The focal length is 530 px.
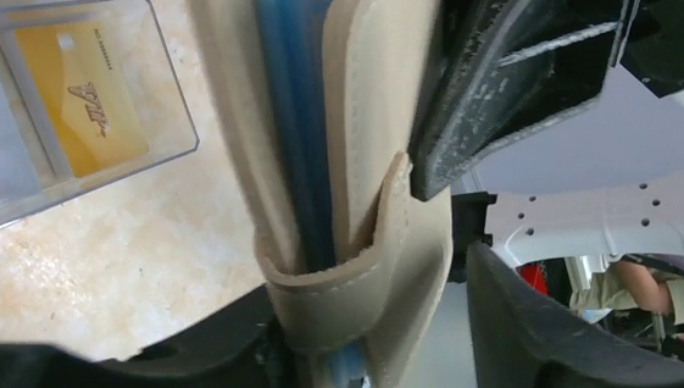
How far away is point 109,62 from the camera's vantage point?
34.2 centimetres

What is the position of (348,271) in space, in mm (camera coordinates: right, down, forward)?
(1, 12, 85)

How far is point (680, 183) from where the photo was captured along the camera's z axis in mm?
409

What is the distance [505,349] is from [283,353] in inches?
1.36

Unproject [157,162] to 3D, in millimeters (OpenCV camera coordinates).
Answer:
(-129, -22, 389)

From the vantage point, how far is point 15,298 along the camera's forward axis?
1.015ft

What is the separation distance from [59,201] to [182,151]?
0.097 meters

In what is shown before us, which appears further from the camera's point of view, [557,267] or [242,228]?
[557,267]

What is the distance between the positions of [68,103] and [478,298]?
0.958 feet

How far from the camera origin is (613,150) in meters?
0.746

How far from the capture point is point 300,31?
0.074 metres

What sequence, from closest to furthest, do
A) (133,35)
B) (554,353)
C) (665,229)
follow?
(554,353) < (133,35) < (665,229)

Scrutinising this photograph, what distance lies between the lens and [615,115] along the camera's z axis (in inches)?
28.81

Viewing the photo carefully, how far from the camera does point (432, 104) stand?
11.2 cm

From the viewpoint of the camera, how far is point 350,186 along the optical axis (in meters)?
0.086

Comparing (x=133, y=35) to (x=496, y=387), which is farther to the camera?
(x=133, y=35)

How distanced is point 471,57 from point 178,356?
0.080 metres

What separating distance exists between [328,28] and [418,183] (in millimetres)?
48

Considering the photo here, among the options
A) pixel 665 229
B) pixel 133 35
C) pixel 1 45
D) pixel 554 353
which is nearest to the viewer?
pixel 554 353

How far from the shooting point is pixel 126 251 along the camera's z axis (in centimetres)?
36.5

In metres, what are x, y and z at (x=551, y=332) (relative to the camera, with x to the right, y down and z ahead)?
(0.033, 0.022, 0.080)

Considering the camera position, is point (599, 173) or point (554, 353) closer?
point (554, 353)

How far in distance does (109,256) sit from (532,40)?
31.0 cm
